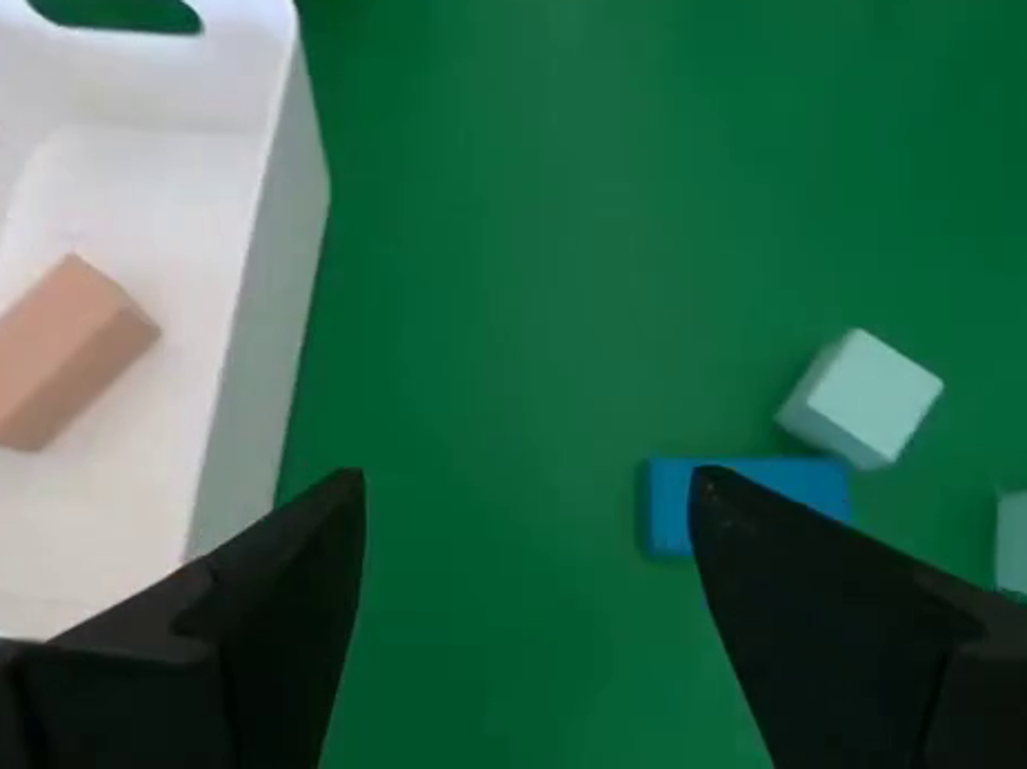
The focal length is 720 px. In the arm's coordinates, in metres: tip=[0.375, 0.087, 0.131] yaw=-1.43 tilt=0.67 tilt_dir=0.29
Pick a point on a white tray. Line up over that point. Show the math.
White tray: at (76, 103)
Where the gripper would land: (536, 548)
Offset right in the picture ≈ -0.164 m
Offset up in the picture ≈ 0.161 m
Picture right, in the arm's axes = (cos(yaw), sin(yaw)) = (cos(-1.43), sin(-1.43)) = (0.140, -0.990)
Picture up, in the arm's axes = (-sin(yaw), cos(yaw)) = (0.990, 0.140)
Move = offset right × picture right + offset up × picture up = -0.164 × (0.140, -0.990) + 0.161 × (0.990, 0.140) = (0.136, 0.185) m
New position = tip + move = (0.375, 0.087) + (0.136, 0.185) = (0.511, 0.272) m
Length of the move = √(0.136² + 0.185²) = 0.230 m
Lined up before the move (within 0.02 m)? 0.230 ≥ 0.02, so no
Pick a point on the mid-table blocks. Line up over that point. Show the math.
Mid-table blocks: at (670, 507)
Where the gripper would land: (536, 548)
Offset right in the picture ≈ 0.042 m
Offset up in the picture ≈ 0.010 m
Picture right, in the arm's axes = (cos(yaw), sin(yaw)) = (cos(-1.43), sin(-1.43)) = (0.140, -0.990)
Picture up, in the arm's axes = (-sin(yaw), cos(yaw)) = (0.990, 0.140)
Move = offset right × picture right + offset up × picture up = 0.042 × (0.140, -0.990) + 0.010 × (0.990, 0.140) = (0.016, -0.040) m
New position = tip + move = (0.375, 0.087) + (0.016, -0.040) = (0.391, 0.047) m
Length of the move = √(0.016² + (-0.040)²) = 0.043 m
Lined up before the move (within 0.02 m)? 0.043 ≥ 0.02, so no
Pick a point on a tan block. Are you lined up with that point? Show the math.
Tan block: at (43, 354)
Where the gripper would land: (536, 548)
Offset right in the picture ≈ -0.151 m
Offset up in the picture ≈ 0.057 m
Picture right, in the arm's axes = (cos(yaw), sin(yaw)) = (cos(-1.43), sin(-1.43)) = (0.140, -0.990)
Picture up, in the arm's axes = (-sin(yaw), cos(yaw)) = (0.990, 0.140)
Move = offset right × picture right + offset up × picture up = -0.151 × (0.140, -0.990) + 0.057 × (0.990, 0.140) = (0.035, 0.157) m
New position = tip + move = (0.375, 0.087) + (0.035, 0.157) = (0.410, 0.244) m
Length of the move = √(0.035² + 0.157²) = 0.161 m
Lined up (within 0.02 m)? 0.161 ≥ 0.02, so no
